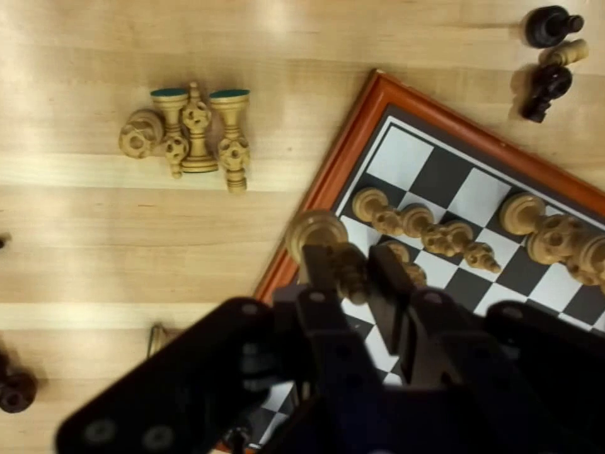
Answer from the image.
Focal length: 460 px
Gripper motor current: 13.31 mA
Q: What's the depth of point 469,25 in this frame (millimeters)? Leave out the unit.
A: 365
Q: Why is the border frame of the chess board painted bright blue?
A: It isn't blue; it's reddish-brown.
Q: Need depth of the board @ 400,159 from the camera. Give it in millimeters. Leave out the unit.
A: 372
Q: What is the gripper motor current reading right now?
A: The gripper motor current is 13.31 mA.
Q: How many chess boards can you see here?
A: There is one chess board.
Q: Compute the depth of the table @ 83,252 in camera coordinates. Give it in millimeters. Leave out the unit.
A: 373
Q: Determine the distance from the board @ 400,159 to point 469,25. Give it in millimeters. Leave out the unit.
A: 113
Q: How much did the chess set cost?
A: The photo can't tell me that.
